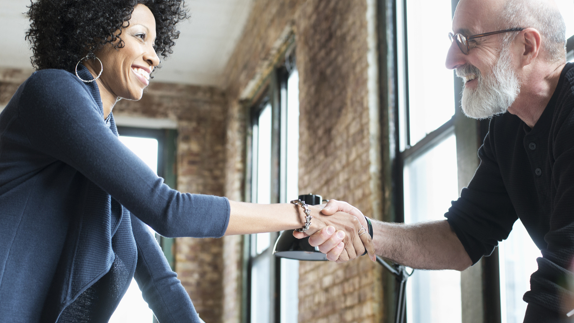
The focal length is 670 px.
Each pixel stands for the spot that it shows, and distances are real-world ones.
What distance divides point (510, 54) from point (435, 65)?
161 cm

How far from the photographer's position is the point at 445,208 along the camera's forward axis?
123 inches

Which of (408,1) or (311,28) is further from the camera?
(311,28)

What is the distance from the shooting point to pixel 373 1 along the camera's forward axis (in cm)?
404

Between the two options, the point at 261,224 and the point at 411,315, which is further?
the point at 411,315

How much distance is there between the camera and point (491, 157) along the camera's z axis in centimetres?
205

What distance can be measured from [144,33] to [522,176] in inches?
45.3

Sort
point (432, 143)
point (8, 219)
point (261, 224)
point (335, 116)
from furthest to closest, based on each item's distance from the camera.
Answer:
point (335, 116) > point (432, 143) > point (261, 224) > point (8, 219)

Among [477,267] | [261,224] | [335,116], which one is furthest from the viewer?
[335,116]

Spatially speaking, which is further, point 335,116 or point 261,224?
point 335,116

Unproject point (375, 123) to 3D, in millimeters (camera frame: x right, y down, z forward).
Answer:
(510, -217, 3861)

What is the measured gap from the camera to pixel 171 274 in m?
2.05

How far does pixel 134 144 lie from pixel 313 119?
3969mm

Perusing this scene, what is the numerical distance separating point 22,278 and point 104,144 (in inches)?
13.5

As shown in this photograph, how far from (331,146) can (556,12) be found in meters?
2.68

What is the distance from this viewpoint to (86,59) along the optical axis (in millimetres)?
1849

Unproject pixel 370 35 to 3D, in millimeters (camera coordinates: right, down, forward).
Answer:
(499, -752, 3983)

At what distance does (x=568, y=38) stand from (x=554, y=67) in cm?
64

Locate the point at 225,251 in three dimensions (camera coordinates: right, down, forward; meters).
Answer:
(-0.70, 1.04, 7.79)

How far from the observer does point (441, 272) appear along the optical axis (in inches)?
122

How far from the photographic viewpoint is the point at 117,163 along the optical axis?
5.19 ft

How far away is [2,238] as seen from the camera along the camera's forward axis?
1459 millimetres

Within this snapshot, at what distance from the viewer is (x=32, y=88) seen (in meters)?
1.59
